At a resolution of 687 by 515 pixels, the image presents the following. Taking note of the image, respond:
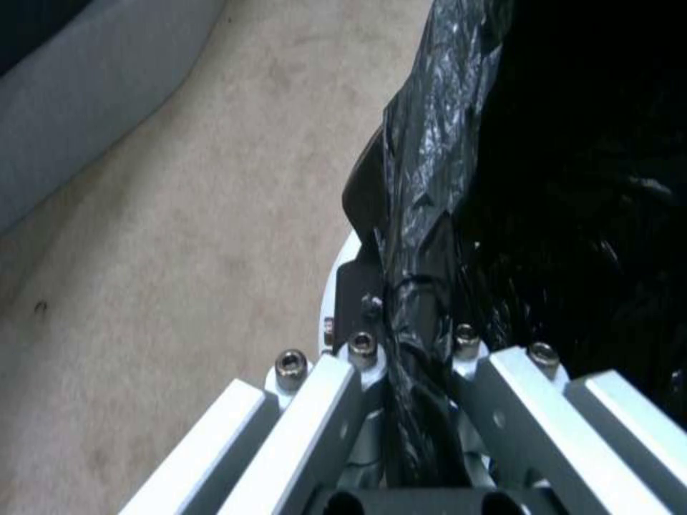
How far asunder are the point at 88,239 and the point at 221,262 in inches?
8.97

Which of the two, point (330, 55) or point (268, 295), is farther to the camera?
point (330, 55)

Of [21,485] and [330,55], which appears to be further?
[330,55]

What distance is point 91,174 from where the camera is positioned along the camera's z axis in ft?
2.13

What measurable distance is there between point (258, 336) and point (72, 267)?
31.9 cm

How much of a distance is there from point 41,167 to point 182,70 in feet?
1.04

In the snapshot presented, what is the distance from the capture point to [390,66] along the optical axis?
876mm

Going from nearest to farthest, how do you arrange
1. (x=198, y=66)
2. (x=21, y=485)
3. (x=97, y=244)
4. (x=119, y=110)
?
(x=21, y=485) → (x=97, y=244) → (x=119, y=110) → (x=198, y=66)

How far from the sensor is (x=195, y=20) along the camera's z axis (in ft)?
2.54

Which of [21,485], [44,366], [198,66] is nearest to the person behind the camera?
[21,485]

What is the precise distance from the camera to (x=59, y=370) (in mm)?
479

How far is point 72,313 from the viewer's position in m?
0.52

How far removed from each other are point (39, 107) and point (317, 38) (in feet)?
2.01

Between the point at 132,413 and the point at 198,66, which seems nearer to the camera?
the point at 132,413

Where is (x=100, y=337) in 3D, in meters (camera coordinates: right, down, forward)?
(-0.351, 0.082, 0.506)

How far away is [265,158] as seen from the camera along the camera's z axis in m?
0.70

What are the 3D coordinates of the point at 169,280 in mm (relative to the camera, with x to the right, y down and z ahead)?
(-276, 22, 558)

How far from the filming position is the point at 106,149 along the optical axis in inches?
26.43

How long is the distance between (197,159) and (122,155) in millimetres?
145

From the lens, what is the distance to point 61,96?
545 millimetres

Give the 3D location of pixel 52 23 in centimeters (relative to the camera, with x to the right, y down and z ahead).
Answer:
(-40.8, -25.3, 49.0)

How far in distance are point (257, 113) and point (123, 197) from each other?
0.29 m

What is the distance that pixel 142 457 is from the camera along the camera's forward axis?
1.426 ft
